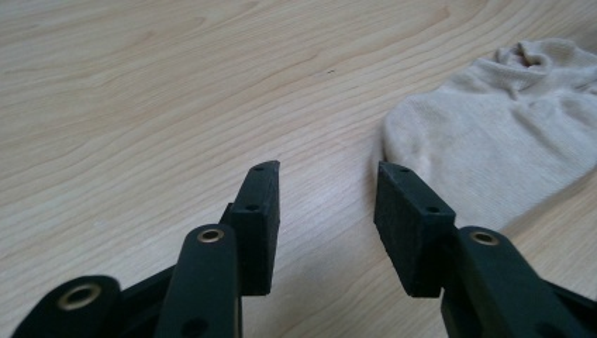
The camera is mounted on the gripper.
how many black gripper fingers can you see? two fingers
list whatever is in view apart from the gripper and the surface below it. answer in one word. cloth
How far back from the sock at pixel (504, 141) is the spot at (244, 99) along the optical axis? 3.2 cm
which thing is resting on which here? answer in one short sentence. the beige fabric item is on the light wooden surface.
